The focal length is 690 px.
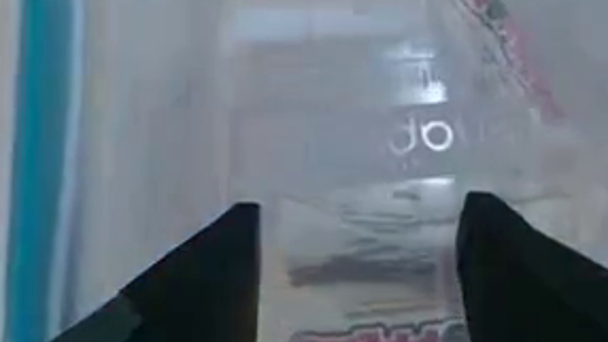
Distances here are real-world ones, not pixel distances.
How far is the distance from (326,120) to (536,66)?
64mm

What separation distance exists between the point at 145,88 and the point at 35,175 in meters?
0.040

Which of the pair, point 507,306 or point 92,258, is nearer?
point 507,306

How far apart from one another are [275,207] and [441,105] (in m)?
0.056

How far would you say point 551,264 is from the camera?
0.274ft

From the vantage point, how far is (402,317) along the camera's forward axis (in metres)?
0.174

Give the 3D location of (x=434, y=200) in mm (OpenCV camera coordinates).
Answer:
(35, 8, 186)

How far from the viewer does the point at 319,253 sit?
18.2 centimetres

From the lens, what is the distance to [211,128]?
197 mm

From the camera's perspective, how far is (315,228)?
18.4cm

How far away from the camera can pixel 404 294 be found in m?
0.176

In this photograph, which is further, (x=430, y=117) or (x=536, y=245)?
(x=430, y=117)

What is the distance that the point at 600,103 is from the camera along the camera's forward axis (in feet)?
0.640

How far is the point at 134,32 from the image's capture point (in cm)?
21.1

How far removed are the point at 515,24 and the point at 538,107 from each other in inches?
1.13

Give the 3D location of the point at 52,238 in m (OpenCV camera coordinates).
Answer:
(-0.067, 0.018, 0.185)

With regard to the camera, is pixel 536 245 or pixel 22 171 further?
pixel 22 171

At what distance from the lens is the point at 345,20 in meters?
0.210

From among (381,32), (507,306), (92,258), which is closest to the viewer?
(507,306)

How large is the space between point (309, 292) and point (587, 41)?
0.111 m

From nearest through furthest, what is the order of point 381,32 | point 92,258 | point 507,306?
point 507,306 < point 92,258 < point 381,32

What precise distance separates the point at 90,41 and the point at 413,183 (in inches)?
4.22

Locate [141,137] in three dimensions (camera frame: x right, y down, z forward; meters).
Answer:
(-0.046, -0.010, 0.197)
